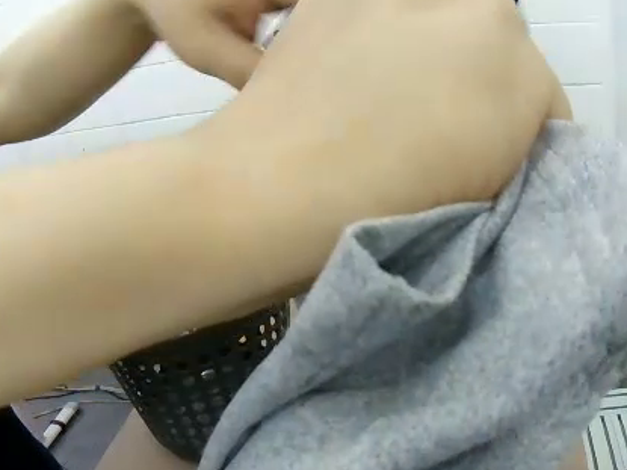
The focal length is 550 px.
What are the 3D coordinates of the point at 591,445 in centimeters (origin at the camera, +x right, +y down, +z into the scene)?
(41.1, 30.6, 69.1)

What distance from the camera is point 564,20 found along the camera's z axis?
146.0cm

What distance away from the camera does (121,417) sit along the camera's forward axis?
1913 mm

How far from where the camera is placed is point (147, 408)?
1.852 ft

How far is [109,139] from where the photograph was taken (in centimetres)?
187.0

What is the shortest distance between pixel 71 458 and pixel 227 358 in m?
1.565

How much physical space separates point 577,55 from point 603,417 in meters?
1.188

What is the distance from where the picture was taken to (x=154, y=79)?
1744 mm

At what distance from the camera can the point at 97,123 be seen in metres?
1.849

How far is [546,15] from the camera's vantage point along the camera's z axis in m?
1.467

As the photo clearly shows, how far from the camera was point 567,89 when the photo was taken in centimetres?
154.5

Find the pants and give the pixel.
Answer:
(479, 375)

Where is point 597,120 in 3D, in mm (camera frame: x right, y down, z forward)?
(907, -367, 1558)
